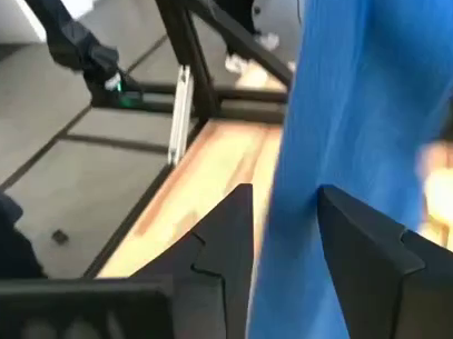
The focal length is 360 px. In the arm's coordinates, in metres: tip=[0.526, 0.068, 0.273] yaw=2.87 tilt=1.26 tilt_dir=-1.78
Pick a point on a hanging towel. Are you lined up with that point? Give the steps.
Hanging towel: pixel (351, 72)
Going straight down, the gripper lands at: (295, 200)
Gap right in the image ~ 0.020 m
Gap up in the image ~ 0.011 m
Image right, in the arm's axes = (cos(yaw), sin(yaw)) = (cos(2.87), sin(2.87)) = (-0.963, 0.268)
Image up, in the arm's axes = (-sin(yaw), cos(yaw)) = (-0.268, -0.963)
Move = gap right * image right + gap up * image up = 0.020 * (-0.963, 0.268) + 0.011 * (-0.268, -0.963) = (-0.022, -0.005) m
New position = tip + move = (0.526, 0.068) + (-0.022, -0.005) = (0.504, 0.063) m
Length of the move = sqrt((-0.022)**2 + (-0.005)**2) = 0.023 m
Lined up (within 0.02 m)? 0.023 >= 0.02, so no
